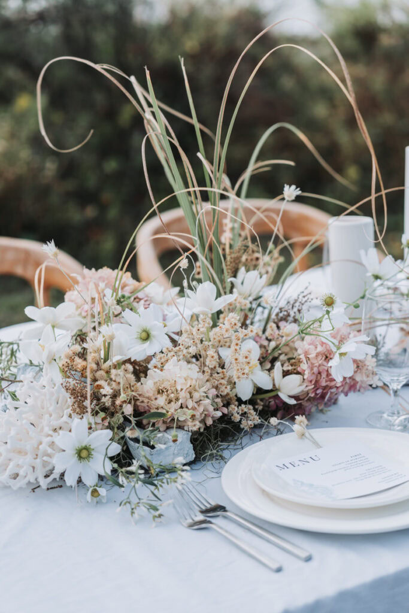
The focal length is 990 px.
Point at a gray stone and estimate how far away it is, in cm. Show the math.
Pixel: (163, 448)
Edge pixels: (129, 450), (193, 447)
Apparent size = sqrt((193 - 129)**2 + (450 - 447)**2) = 64 px
Real size ~ 7.8 cm
Distance from the camera = focal length * real size / apparent size = 990 * 7.8 / 64 = 120.7 cm
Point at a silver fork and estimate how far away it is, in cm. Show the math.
Pixel: (251, 527)
Edge pixels: (183, 489), (309, 558)
Apparent size = sqrt((309 - 183)**2 + (558 - 489)**2) = 144 px
Real size ~ 16.4 cm
Distance from the camera = focal length * real size / apparent size = 990 * 16.4 / 144 = 112.7 cm
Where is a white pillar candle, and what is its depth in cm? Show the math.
Pixel: (349, 255)
Edge pixels: (348, 312), (350, 215)
Apparent size = sqrt((350 - 348)**2 + (312 - 215)**2) = 97 px
Real size ~ 16.8 cm
Distance from the camera = focal length * real size / apparent size = 990 * 16.8 / 97 = 171.5 cm
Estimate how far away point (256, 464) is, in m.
1.198
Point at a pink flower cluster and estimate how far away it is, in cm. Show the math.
Pixel: (323, 376)
Edge pixels: (299, 370), (376, 375)
Apparent size = sqrt((376 - 299)**2 + (375 - 370)**2) = 77 px
Real size ~ 10.3 cm
Distance from the camera = focal length * real size / apparent size = 990 * 10.3 / 77 = 132.4 cm
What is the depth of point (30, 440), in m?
1.184
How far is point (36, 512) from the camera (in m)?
1.171
